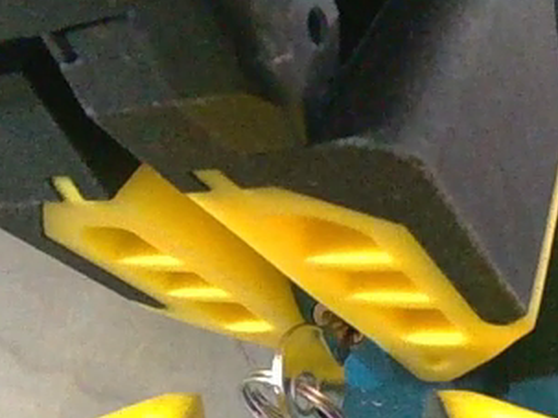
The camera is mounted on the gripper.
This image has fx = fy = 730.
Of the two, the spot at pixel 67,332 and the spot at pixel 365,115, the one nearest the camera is the spot at pixel 365,115.
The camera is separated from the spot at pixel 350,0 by 63 millimetres.
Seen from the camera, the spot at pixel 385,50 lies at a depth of 63 millimetres.
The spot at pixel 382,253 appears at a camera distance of 70 millimetres.
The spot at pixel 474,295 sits 74 millimetres from the camera.
